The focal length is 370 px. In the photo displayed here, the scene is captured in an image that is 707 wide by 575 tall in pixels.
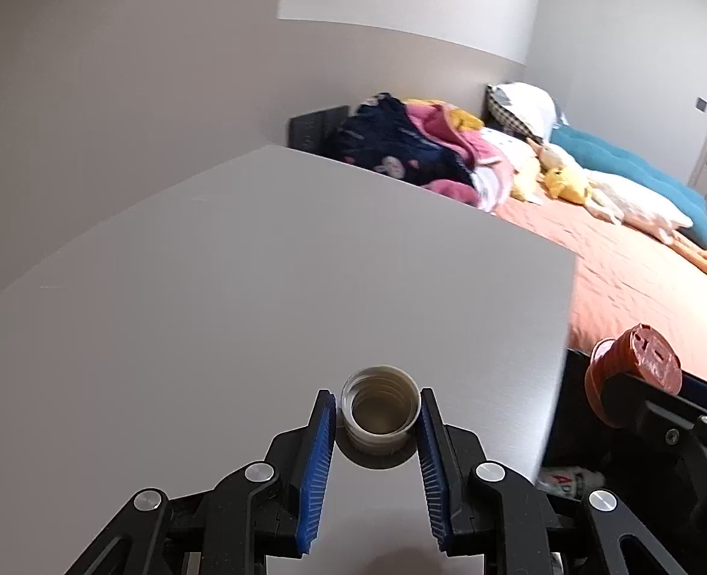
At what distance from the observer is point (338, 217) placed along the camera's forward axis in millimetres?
395

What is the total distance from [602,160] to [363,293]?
1.76 metres

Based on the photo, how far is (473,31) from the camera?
1087 millimetres

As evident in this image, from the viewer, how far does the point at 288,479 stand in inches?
3.02

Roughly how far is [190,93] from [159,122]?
0.06 m

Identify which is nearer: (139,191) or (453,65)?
(139,191)

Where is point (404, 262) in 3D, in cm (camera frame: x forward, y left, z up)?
(34.0, -4.7, 2.4)

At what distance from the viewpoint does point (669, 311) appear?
0.80 meters

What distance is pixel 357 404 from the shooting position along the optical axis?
115 mm

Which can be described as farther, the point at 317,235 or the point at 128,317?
the point at 317,235

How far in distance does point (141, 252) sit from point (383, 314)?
0.806ft

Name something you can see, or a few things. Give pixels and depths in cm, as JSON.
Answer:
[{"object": "orange lid", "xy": [636, 366], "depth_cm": 10.3}, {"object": "grey tabletop", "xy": [195, 273], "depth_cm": 30.5}, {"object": "pale bottle cap", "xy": [378, 409], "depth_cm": 11.6}]

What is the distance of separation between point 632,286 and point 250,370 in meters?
1.11

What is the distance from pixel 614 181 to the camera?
127.2cm

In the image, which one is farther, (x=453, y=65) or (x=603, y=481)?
(x=453, y=65)

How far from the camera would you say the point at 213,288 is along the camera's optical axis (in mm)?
292

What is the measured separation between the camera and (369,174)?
498 millimetres

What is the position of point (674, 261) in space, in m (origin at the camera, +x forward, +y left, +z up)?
(1.049, -1.255, 0.139)
